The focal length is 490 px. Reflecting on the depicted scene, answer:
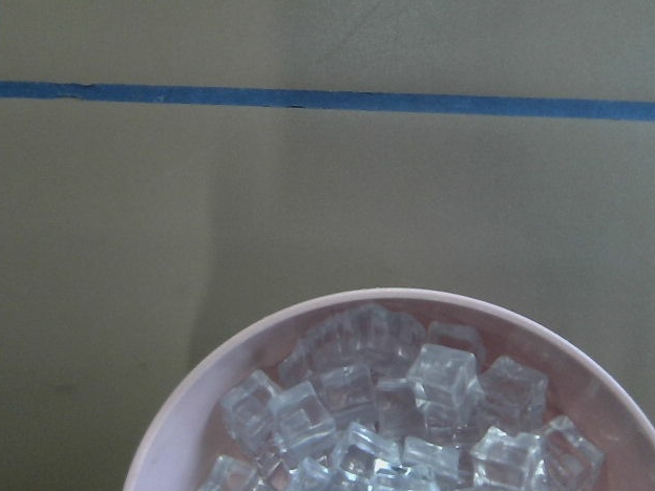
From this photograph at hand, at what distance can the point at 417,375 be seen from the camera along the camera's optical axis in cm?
19.9

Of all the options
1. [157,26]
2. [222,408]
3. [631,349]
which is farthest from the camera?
[157,26]

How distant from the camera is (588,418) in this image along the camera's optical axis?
19.3 cm

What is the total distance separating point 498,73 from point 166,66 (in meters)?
0.185

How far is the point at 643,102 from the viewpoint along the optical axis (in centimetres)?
25.5

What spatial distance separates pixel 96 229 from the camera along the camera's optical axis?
28.0cm

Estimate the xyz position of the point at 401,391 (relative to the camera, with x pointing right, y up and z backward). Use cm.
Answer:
(3.2, -6.2, -20.7)

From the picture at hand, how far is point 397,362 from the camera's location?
205mm

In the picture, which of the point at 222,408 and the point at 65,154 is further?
the point at 65,154

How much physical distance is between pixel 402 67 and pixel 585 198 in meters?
0.120

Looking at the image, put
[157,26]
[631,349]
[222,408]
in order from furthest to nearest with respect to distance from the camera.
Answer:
[157,26] → [631,349] → [222,408]

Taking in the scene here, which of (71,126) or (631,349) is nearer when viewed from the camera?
(631,349)

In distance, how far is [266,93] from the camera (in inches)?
10.71

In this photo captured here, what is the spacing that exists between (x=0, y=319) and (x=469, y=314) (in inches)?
10.50

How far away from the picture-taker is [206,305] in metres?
0.274

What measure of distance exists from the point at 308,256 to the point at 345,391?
0.082 meters

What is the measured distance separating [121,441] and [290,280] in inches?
5.28

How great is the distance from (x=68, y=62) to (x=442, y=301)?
25.7 cm

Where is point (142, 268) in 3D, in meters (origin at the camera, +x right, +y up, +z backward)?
(-0.106, -0.013, -0.277)

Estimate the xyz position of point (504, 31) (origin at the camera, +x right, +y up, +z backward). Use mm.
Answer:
(96, 116, -262)

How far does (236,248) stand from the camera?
273mm

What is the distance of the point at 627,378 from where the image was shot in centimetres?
25.4
